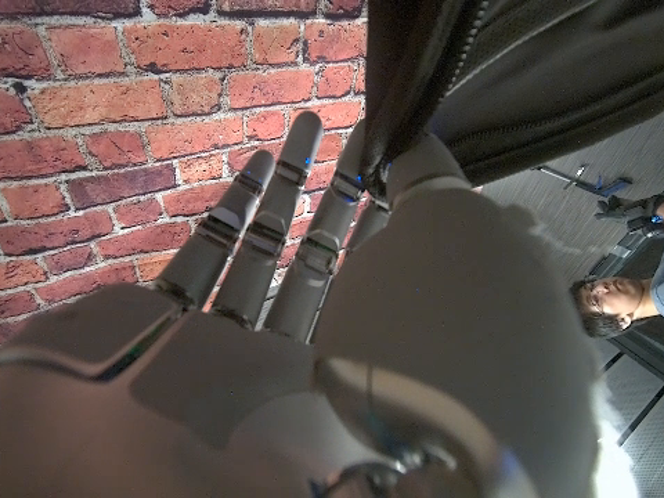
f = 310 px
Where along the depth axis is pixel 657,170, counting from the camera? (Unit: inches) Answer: 58.9 in
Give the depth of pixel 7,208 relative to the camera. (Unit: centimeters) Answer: 49.2 cm
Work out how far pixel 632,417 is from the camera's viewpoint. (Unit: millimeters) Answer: 1431 mm
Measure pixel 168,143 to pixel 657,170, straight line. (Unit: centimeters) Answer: 197.3 cm
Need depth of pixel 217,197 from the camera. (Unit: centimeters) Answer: 68.1 cm
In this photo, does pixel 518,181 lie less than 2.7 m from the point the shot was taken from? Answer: yes
